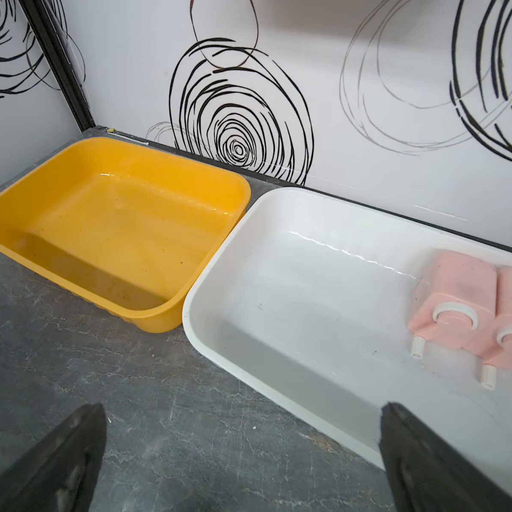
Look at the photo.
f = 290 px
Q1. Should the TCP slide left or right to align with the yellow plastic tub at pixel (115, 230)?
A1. Left

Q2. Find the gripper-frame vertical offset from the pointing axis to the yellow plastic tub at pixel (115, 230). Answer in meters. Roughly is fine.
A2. Down: 0.09 m

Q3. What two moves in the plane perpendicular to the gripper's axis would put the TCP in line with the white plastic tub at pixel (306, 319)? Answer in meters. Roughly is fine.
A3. Right: 0.08 m / down: 0.13 m

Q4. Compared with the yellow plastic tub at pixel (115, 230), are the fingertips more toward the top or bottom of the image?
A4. Bottom

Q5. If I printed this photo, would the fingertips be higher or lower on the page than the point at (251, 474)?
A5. Higher

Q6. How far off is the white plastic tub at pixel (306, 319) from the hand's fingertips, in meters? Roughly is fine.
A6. ~0.27 m

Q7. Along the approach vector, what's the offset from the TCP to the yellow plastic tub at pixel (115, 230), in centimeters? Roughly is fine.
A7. ~37 cm

